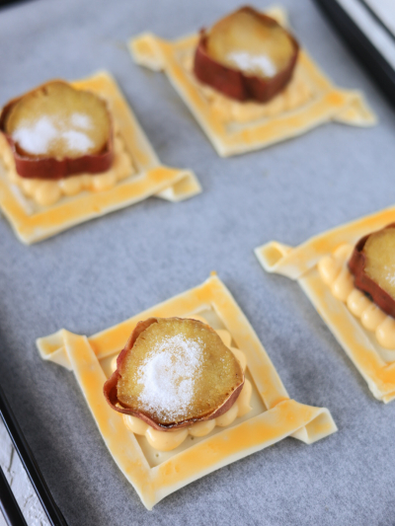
A gripper closing on the roasted sweet potato round at pixel (174,374) needs an opening of about 5.3 cm.
The true width of the yellow custard cream at pixel (198,426) is 4.7 cm.
Seen from the camera, the yellow custard cream at pixel (198,426) lies at a depth of 33.3 cm.
